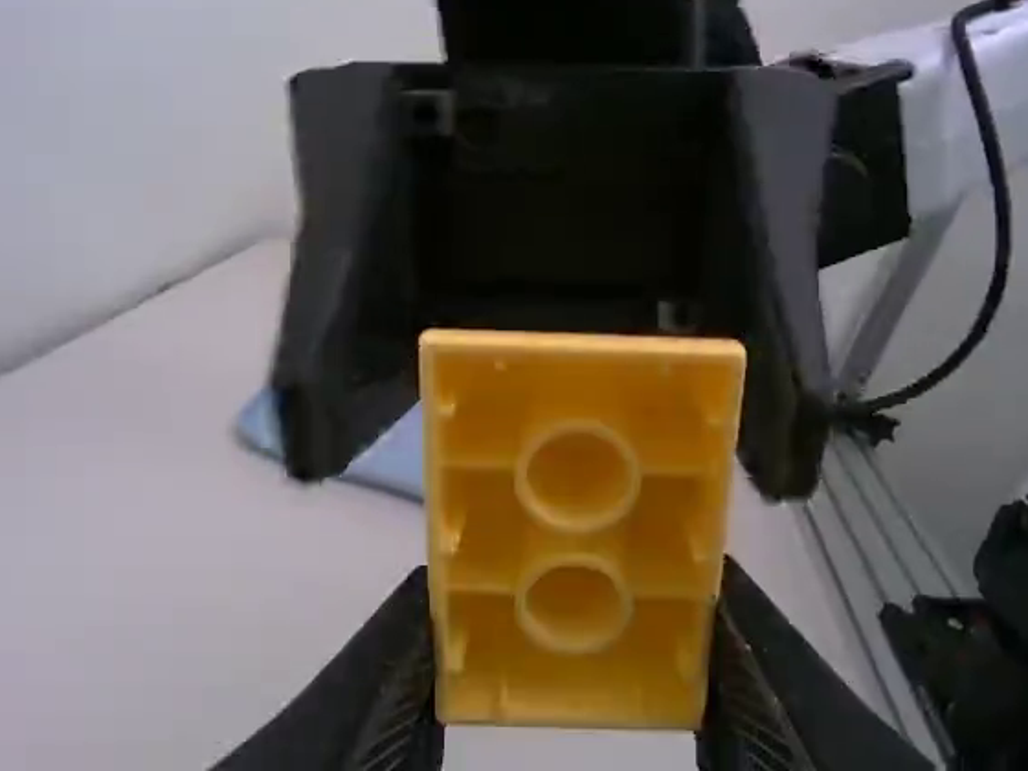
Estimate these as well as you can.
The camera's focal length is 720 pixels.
- From this photo, how wide is the block? Tell me briefly.
- Just about 1.3 inches.
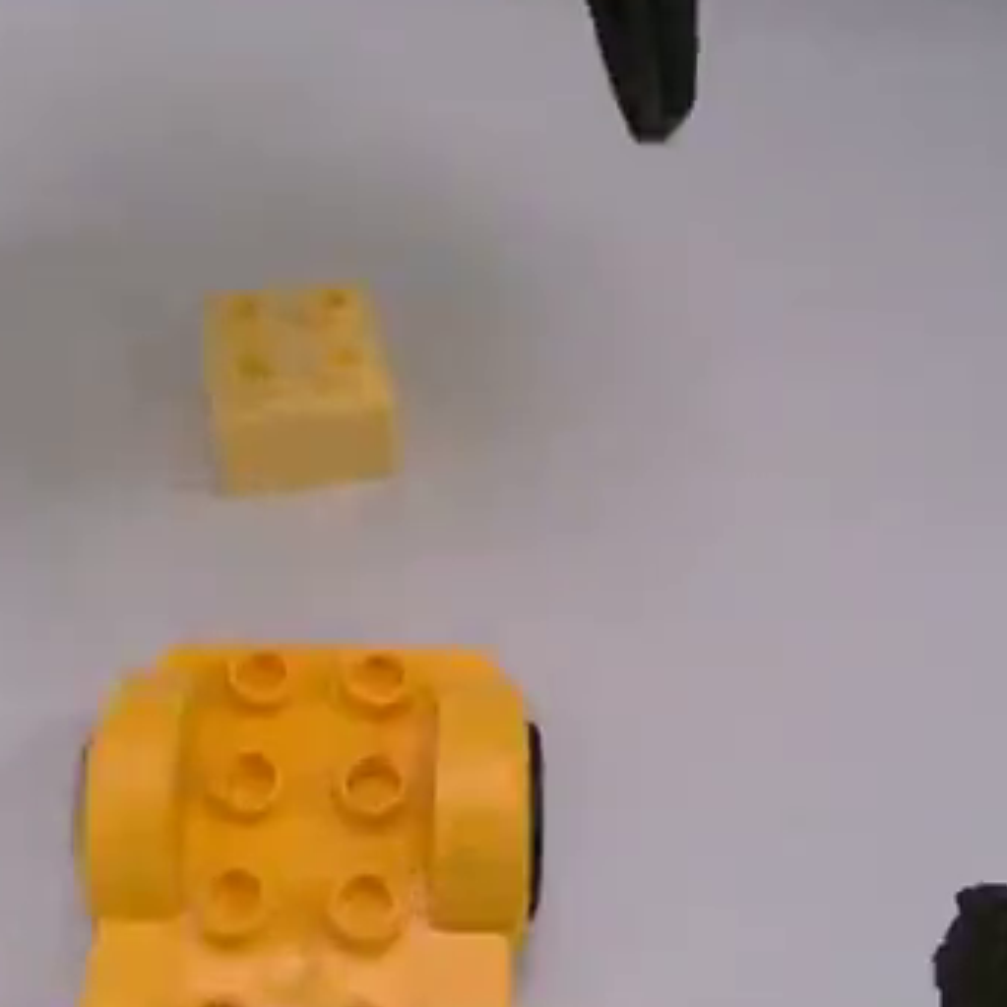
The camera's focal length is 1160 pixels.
- From this photo, how wide is the yellow brick? Tell me briefly.
- Just about 1.3 inches.
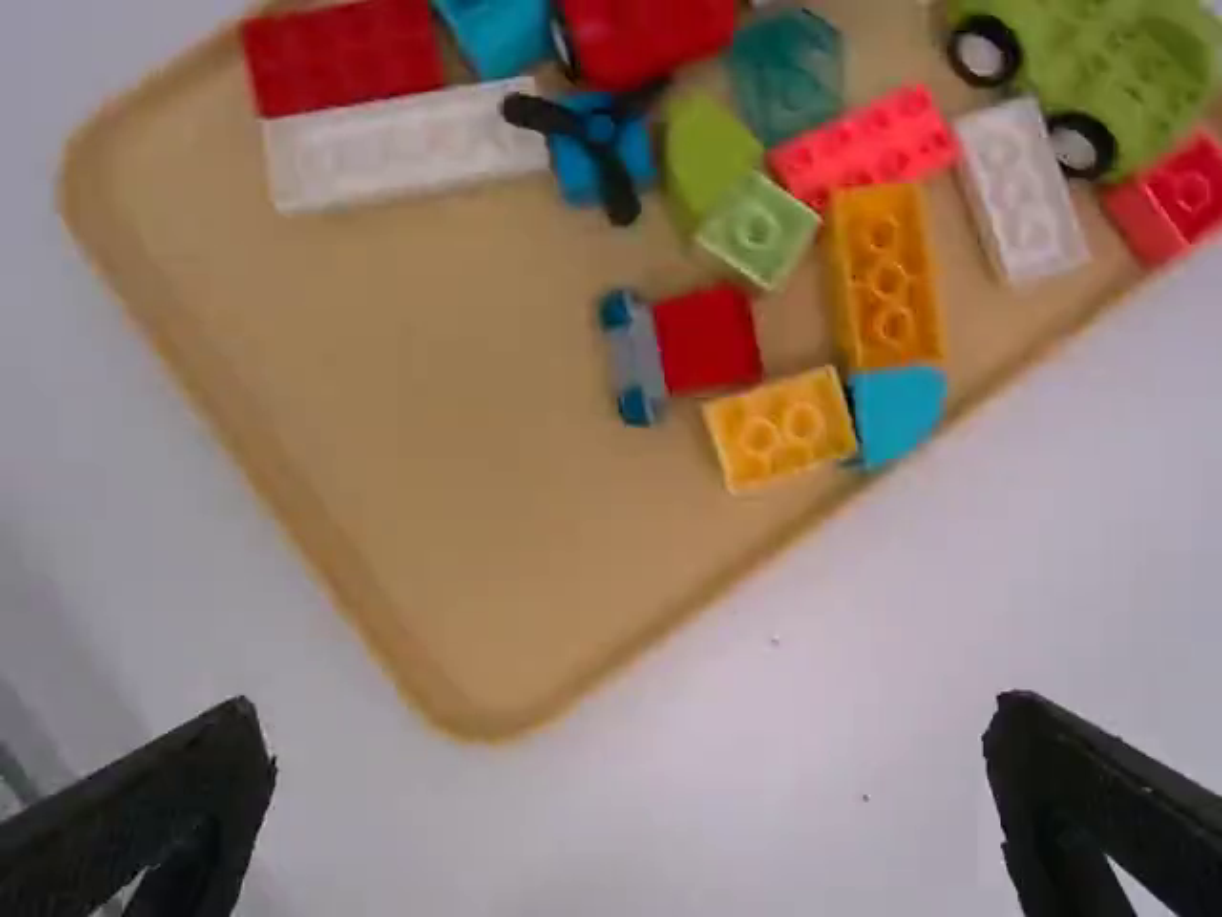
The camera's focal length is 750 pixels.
- From this photo, how wide is the white block near 1022,191? Tell me briefly.
- Just about 1.4 inches.
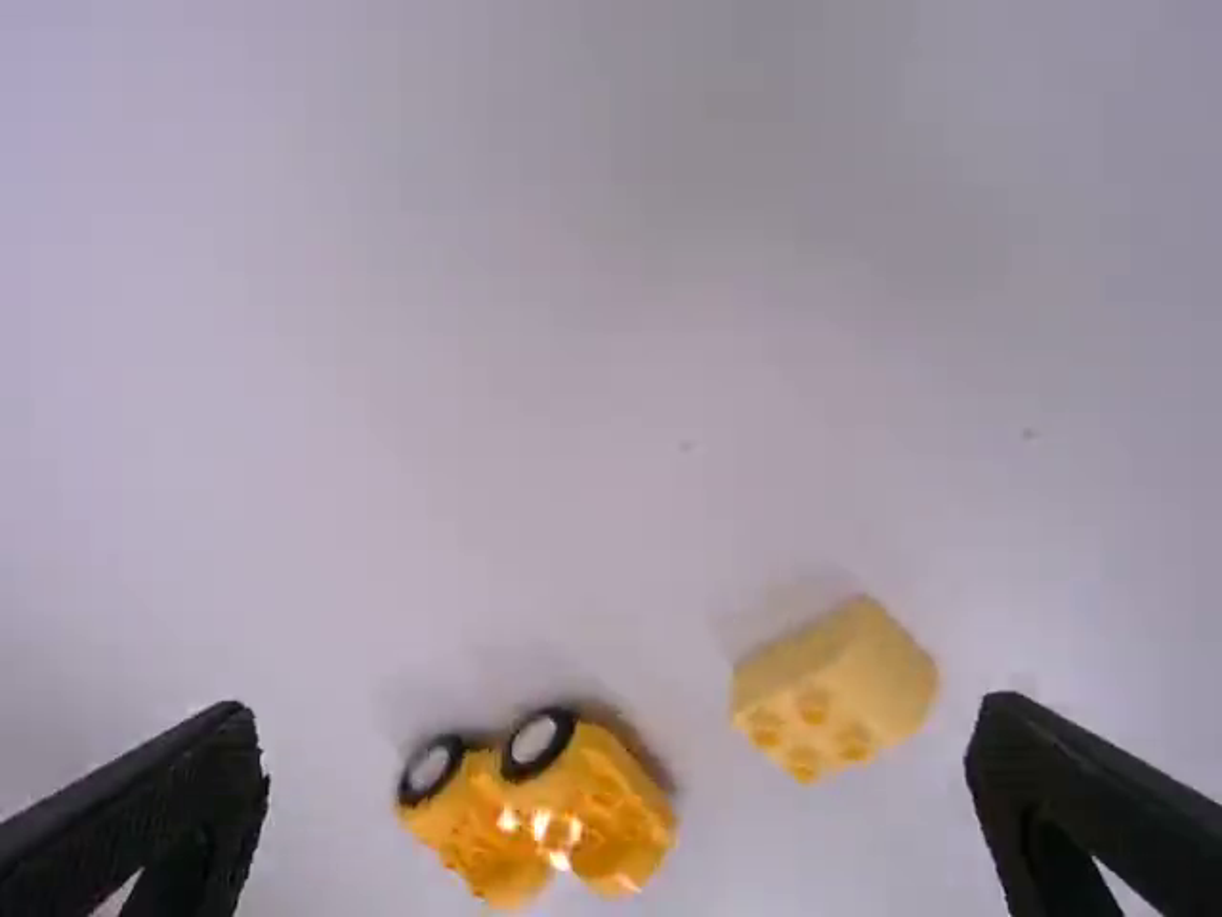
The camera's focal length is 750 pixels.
- From this photo, how wide is the yellow block? Tell me briefly.
- Just about 2.1 inches.
